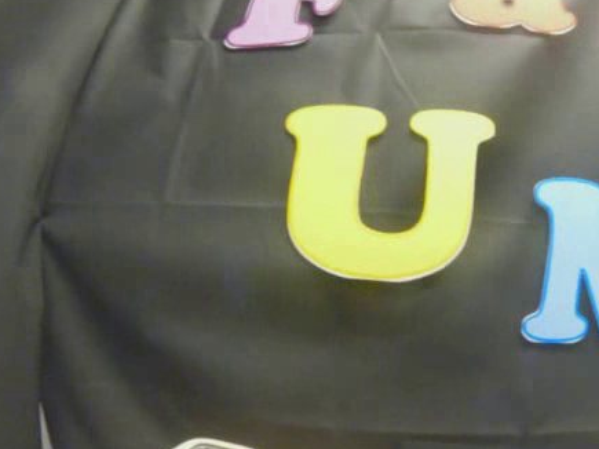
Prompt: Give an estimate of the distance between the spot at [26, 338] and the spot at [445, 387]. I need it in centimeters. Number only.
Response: 77.3

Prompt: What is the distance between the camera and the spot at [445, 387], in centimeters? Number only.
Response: 63.3

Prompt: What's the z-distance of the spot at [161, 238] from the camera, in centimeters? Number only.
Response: 78.1

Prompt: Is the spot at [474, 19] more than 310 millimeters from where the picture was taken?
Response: Yep

